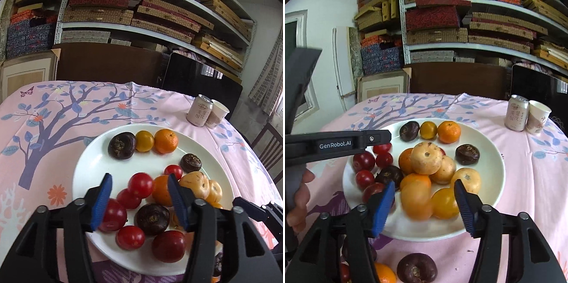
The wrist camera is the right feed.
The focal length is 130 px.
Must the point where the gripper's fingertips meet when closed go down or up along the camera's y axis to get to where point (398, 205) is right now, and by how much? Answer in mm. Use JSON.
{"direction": "down", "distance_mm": 43}

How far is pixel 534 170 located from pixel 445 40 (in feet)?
3.652

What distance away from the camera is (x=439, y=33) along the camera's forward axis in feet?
2.753

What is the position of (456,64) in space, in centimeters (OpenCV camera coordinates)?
(24.9, -63.2, 95.8)

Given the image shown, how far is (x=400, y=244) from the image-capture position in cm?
12.4

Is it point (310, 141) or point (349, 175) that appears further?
point (349, 175)

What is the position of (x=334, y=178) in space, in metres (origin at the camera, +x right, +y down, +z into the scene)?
(-0.183, 0.072, 0.213)

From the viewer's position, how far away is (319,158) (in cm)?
7.0

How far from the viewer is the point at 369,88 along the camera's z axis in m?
1.248

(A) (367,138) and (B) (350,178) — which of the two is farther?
(B) (350,178)

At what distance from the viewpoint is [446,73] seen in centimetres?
102.4

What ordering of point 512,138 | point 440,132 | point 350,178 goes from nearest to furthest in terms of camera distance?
point 350,178 < point 440,132 < point 512,138

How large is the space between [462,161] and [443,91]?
3.284 ft

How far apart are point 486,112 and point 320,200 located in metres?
0.504

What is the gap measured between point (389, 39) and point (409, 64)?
627 mm

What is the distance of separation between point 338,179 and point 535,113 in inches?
19.17

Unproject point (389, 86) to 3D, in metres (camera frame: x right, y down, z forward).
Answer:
(-0.355, -0.533, 1.179)

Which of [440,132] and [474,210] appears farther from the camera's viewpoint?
[440,132]

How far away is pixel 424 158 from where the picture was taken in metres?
0.156

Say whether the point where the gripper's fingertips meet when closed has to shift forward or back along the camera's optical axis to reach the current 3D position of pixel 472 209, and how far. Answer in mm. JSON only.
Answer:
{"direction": "back", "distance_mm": 50}

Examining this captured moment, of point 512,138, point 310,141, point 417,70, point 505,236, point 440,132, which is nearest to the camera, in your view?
point 310,141

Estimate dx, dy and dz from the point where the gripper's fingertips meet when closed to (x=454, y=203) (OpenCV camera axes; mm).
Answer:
(31, 24, 7)

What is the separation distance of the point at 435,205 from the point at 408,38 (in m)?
1.298

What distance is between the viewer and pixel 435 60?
1038 millimetres

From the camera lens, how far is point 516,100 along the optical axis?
284 millimetres

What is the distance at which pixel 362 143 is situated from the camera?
100 millimetres

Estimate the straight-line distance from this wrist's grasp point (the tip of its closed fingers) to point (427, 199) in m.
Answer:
0.020
